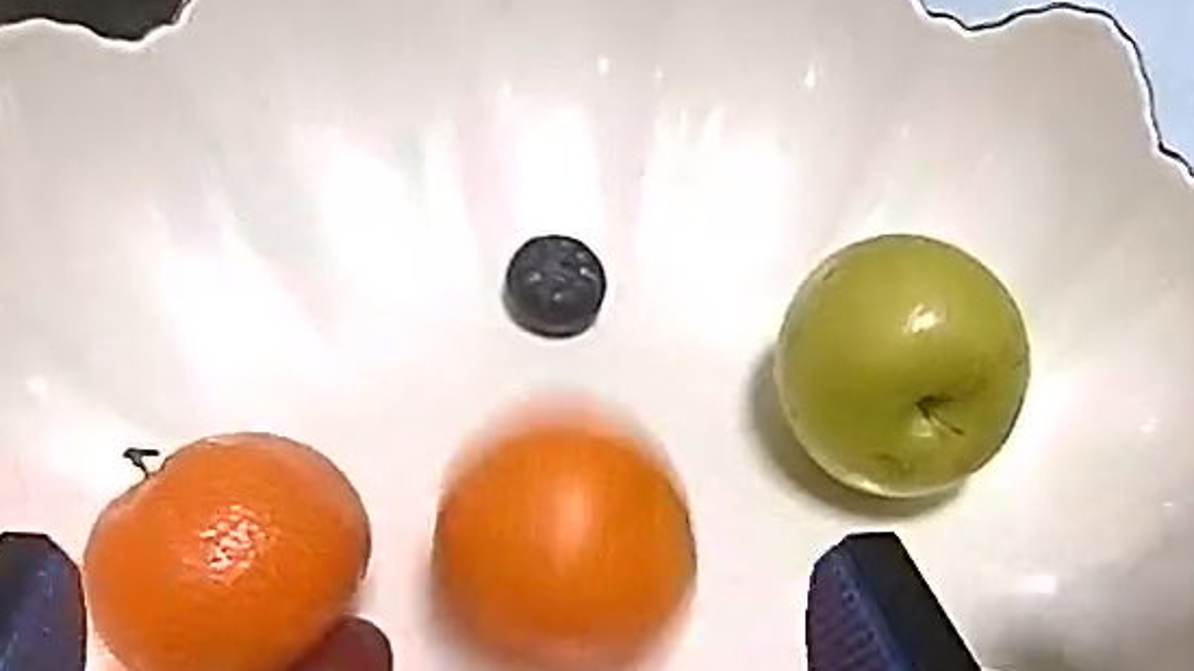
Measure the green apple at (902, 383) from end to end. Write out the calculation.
True size ≈ 4.7 cm
Edges: (902, 235), (902, 496)
Apparent size = 496 - 235 = 261 px
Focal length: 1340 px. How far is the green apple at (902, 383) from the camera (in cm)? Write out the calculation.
Depth = focal length × true size / apparent size = 1340 × 4.7 / 261 = 24.1 cm
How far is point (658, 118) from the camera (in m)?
0.290
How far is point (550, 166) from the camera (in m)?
0.289
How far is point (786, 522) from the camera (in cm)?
24.3
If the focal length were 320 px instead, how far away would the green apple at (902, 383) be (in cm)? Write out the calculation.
Depth = focal length × true size / apparent size = 320 × 4.7 / 261 = 5.8 cm
